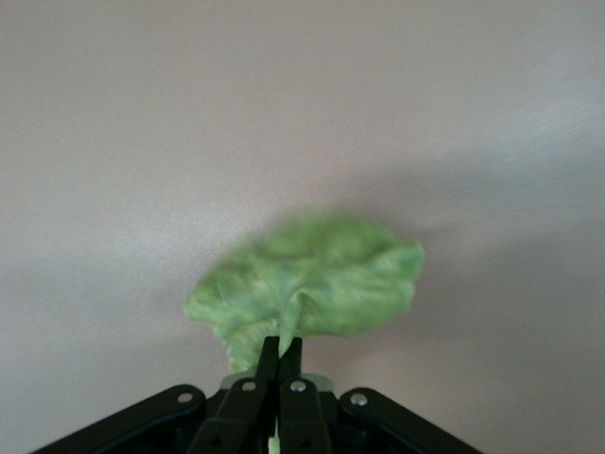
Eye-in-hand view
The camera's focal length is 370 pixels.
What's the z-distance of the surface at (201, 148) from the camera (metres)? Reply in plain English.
From where the picture was taken, the surface at (201, 148) is about 0.211 metres away.
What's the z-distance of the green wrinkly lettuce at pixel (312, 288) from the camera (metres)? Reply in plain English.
From where the picture was taken, the green wrinkly lettuce at pixel (312, 288) is about 0.162 metres away.
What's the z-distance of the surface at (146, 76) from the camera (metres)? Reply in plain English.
From where the picture was taken, the surface at (146, 76) is about 0.211 metres away.
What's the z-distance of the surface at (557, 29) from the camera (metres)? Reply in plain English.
From where the picture was taken, the surface at (557, 29) is about 0.194 metres away.
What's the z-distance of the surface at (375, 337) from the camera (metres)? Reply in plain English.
From where the picture was taken, the surface at (375, 337) is about 0.210 metres away.
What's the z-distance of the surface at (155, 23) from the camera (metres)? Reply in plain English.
From where the picture was taken, the surface at (155, 23) is about 0.209 metres away.
